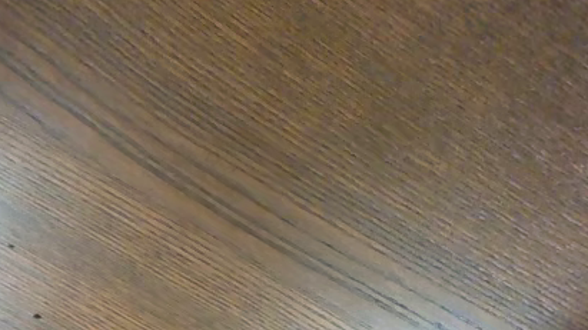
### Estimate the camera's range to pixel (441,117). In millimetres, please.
Around 172 mm.

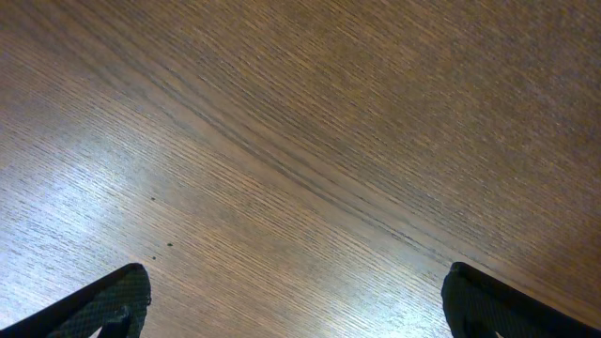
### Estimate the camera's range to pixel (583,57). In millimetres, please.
Around 149 mm.

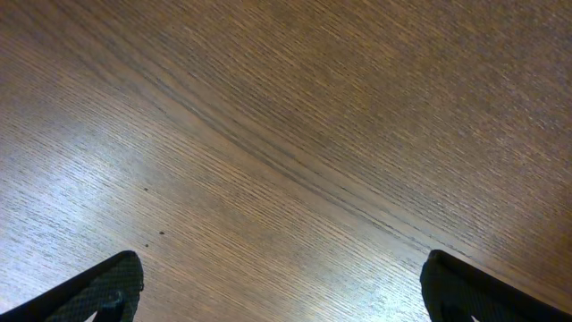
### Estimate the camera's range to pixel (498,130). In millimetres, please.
Around 162 mm.

